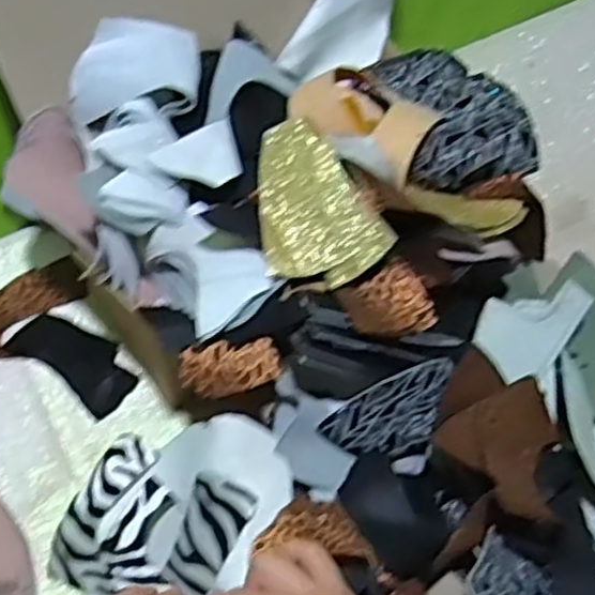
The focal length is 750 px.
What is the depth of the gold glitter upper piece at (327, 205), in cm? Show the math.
Edge pixels: (301, 119), (301, 281)
Actual size ≈ 11.4 cm
Size in the image = 281 − 119 = 162 px
Distance = focal length × actual size / size in the image = 750 × 11.4 / 162 = 52.8 cm
